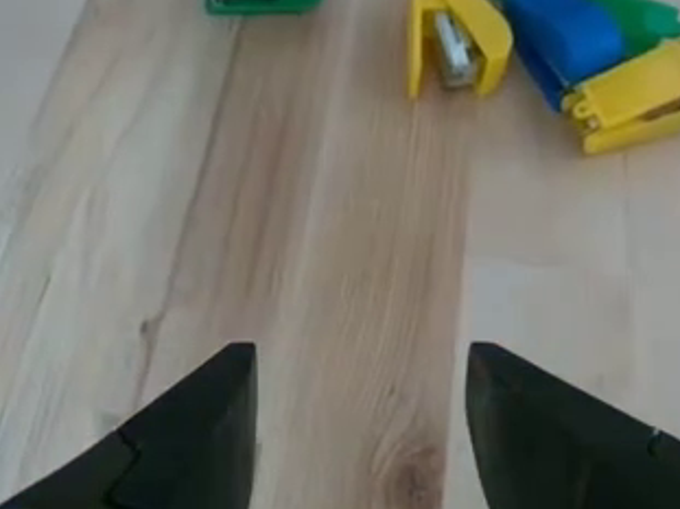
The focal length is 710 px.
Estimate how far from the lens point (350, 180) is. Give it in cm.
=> 20.3 centimetres.
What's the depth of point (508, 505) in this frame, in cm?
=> 9.1 centimetres.
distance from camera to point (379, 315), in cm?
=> 18.5 centimetres.
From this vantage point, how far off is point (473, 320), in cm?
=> 18.5 centimetres.
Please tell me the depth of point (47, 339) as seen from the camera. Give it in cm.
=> 17.8 centimetres.
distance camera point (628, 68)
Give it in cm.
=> 19.7 centimetres.
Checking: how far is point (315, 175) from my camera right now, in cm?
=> 20.3 centimetres.
